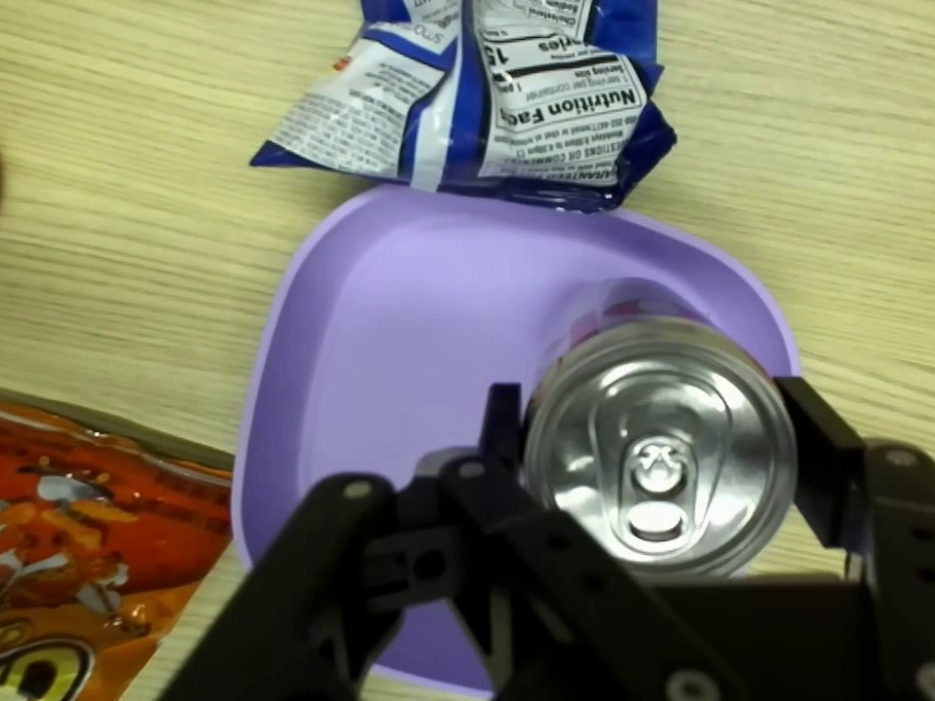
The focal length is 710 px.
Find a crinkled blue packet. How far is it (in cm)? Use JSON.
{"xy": [467, 105], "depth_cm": 18.0}
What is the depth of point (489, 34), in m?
0.195
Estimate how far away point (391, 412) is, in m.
0.268
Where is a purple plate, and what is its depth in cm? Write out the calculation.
Position in the image: (433, 278)
Endpoints: (247, 400), (701, 241)
Size in the image = √((701 − 247)² + (400 − 241)²) = 481 px
Physical size ≈ 15.8 cm
Depth = focal length × physical size / size in the image = 710 × 15.8 / 481 = 23.3 cm
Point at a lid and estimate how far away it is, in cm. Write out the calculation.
Position in the image: (662, 436)
Endpoints: (562, 363), (776, 529)
Size in the image = √((776 − 562)² + (529 − 363)²) = 271 px
Physical size ≈ 5.6 cm
Depth = focal length × physical size / size in the image = 710 × 5.6 / 271 = 14.7 cm
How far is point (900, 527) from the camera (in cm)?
9.2
